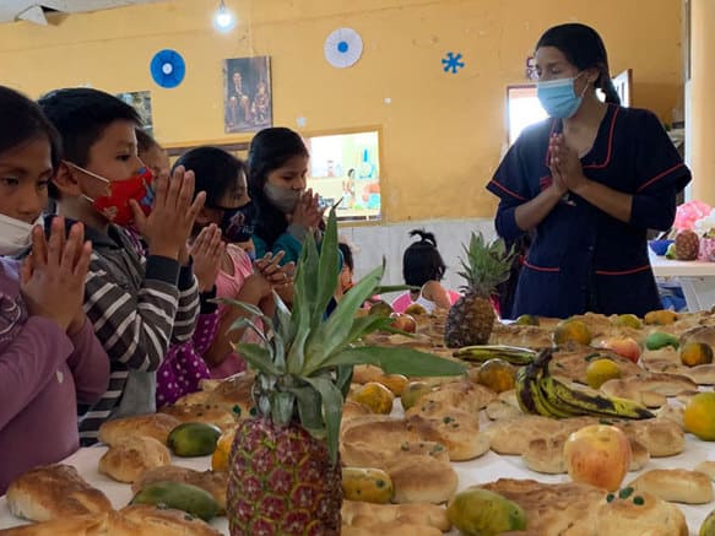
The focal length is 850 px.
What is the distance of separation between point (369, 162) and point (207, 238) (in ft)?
21.6

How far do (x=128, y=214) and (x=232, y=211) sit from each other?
105cm

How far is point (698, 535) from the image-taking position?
52.9 inches

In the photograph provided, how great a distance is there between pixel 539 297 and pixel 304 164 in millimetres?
1153

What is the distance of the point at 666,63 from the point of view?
8284 mm

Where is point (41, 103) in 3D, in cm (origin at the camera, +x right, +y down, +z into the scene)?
(-92, -48, 237)

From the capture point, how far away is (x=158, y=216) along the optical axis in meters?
2.18

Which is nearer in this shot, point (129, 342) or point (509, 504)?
point (509, 504)

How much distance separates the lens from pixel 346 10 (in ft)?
29.2

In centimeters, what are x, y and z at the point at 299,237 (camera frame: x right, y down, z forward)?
(-26, -14, 376)

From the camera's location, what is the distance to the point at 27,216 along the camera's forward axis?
1.85 m

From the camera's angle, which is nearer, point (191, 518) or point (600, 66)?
point (191, 518)

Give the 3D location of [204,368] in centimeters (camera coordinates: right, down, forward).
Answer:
(-49, 32, 265)

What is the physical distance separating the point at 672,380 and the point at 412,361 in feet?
4.14

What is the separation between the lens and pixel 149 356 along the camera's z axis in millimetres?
2120

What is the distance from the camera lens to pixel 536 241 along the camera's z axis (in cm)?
361

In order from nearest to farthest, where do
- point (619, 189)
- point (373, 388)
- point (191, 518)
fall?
point (191, 518), point (373, 388), point (619, 189)

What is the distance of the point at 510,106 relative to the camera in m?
8.64

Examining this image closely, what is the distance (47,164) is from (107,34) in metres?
8.17

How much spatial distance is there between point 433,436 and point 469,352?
943 mm

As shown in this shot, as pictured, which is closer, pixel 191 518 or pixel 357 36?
pixel 191 518

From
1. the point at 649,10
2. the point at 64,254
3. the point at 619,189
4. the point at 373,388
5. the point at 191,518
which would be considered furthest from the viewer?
the point at 649,10

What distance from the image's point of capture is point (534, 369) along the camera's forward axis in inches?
79.1
